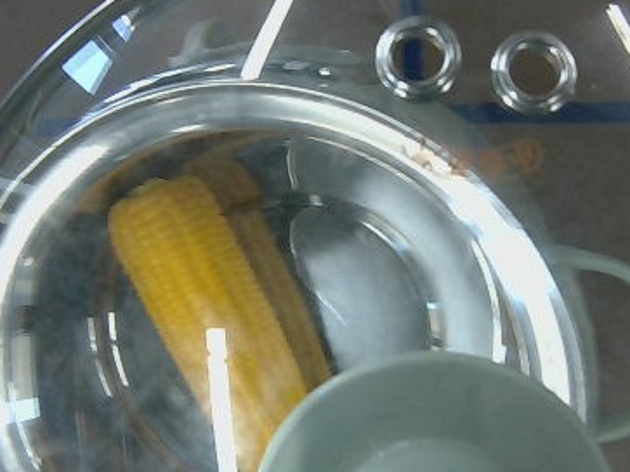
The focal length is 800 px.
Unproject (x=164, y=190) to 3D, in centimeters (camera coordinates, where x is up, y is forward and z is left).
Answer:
(1.3, 22.6, 4.2)

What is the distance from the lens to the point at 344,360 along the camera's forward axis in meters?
0.275

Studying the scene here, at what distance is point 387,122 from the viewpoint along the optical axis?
0.799 ft

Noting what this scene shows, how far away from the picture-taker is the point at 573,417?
152 mm

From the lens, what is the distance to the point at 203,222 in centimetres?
23.8

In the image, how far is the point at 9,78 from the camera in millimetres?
438

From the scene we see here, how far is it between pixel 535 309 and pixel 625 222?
0.490 feet

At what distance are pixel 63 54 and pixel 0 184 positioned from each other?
1.36 inches

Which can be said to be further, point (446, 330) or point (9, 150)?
point (446, 330)

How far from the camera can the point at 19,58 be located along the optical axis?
434mm

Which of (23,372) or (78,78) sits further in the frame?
(23,372)

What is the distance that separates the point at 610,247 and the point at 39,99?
0.993ft

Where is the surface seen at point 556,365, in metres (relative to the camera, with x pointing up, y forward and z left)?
(-0.045, 0.274, -0.084)

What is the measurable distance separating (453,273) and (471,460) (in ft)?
0.464

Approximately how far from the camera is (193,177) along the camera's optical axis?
23.0cm

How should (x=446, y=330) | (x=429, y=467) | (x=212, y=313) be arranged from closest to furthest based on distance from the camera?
(x=429, y=467) → (x=212, y=313) → (x=446, y=330)

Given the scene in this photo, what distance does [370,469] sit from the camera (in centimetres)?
14.4

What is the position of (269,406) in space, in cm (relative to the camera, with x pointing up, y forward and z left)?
(-5.6, 26.2, 1.5)

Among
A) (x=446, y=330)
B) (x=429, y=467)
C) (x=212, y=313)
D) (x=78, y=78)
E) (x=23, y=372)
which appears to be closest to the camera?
(x=429, y=467)

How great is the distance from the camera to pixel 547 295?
0.270m

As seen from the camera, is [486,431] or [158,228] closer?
[486,431]

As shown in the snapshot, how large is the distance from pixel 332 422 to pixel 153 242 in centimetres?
10.0

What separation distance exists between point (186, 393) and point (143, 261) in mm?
46
